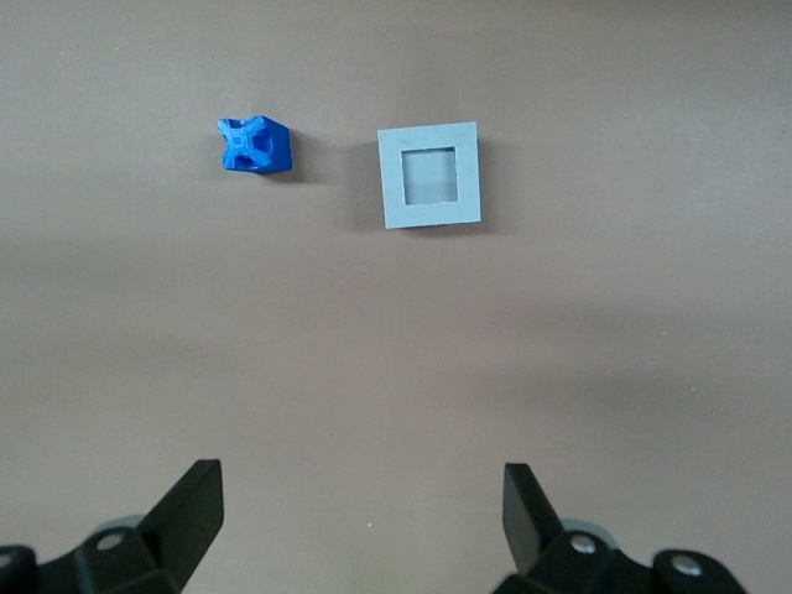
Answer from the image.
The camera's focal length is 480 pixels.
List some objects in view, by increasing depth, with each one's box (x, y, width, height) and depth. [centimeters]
- blue plastic cube: [218, 115, 74, 58], 44.4 cm
- light blue square block: [377, 123, 104, 106], 45.2 cm

